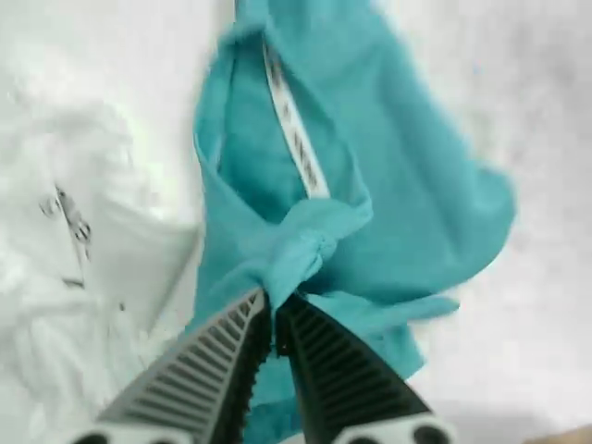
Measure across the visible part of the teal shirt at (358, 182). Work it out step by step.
True span ≈ 15.5 cm
Edges: (196, 145), (511, 217)
Span in the image = √((511 - 196)² + (217 - 145)²) = 323 px
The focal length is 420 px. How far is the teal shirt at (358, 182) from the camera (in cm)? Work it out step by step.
Depth = focal length · true span / span in the image = 420 · 15.5 / 323 = 20.2 cm
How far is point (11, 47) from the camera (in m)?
0.251
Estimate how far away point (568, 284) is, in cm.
20.4
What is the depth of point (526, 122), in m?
0.194
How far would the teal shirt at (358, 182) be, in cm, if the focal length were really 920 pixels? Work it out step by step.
Depth = focal length · true span / span in the image = 920 · 15.5 / 323 = 44.1 cm
